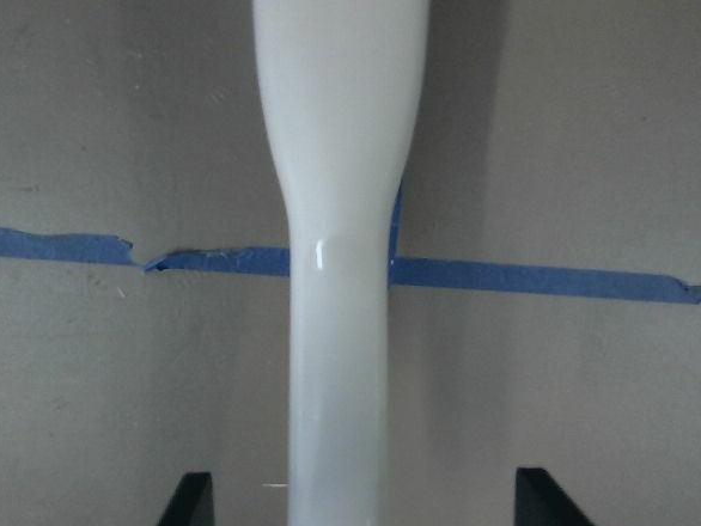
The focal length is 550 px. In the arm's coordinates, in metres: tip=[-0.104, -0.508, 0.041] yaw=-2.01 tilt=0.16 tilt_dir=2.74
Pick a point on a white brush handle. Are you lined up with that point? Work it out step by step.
White brush handle: pixel (340, 62)
Going straight down, the gripper lands at: (362, 491)
Error right in the picture: about -0.006 m
Error up in the picture: about 0.114 m
Picture right, in the arm's axes = (cos(yaw), sin(yaw)) = (cos(-2.01), sin(-2.01)) = (-0.425, -0.905)
Picture up, in the arm's axes = (-sin(yaw), cos(yaw)) = (0.905, -0.425)
Move = error right * picture right + error up * picture up = -0.006 * (-0.425, -0.905) + 0.114 * (0.905, -0.425) = (0.106, -0.043) m
Goal = tip + move = (-0.104, -0.508) + (0.106, -0.043) = (0.002, -0.551) m
Distance to move = sqrt(0.106^2 + (-0.043)^2) = 0.114 m
Lined up (within 0.02 m)? 0.114 >= 0.02, so no
